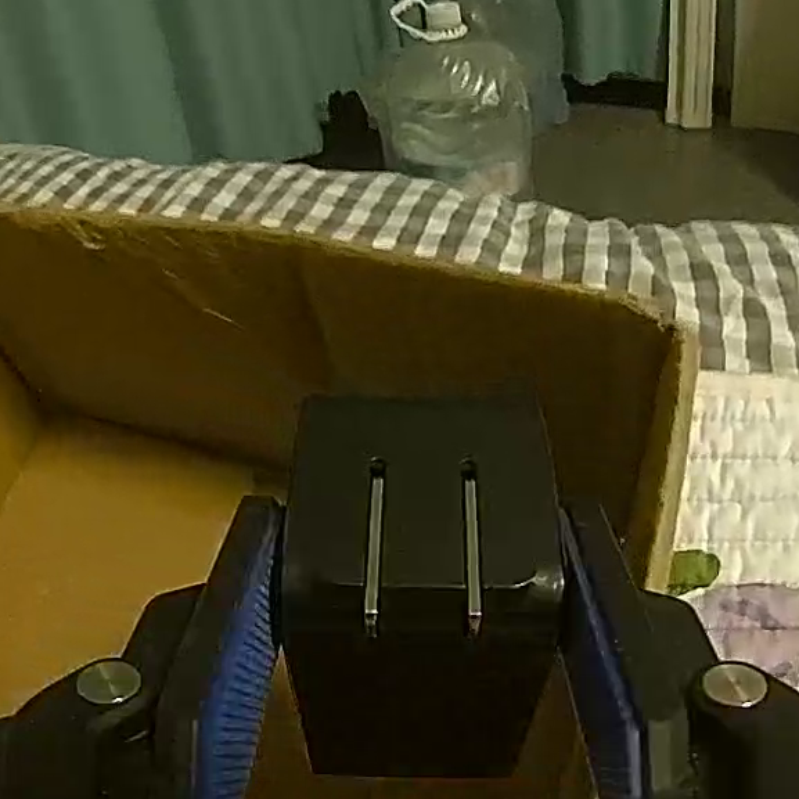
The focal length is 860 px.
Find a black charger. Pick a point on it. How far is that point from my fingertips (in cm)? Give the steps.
Where the fingertips would meet: at (424, 535), depth ~ 12.9 cm
Black charger: at (418, 589), depth ~ 10.0 cm
Ahead = object depth - fingertip depth = 10.0 - 12.9 = -2.9 cm
Right of the fingertips ~ -0.1 cm
Down from the fingertips ~ -0.1 cm
Straight-line distance = sqrt(ahead**2 + right**2 + down**2) = sqrt((-2.9)**2 + (-0.1)**2 + (-0.1)**2) = 2.9 cm
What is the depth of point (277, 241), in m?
0.19
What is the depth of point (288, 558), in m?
0.10
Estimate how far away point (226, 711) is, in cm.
7.7
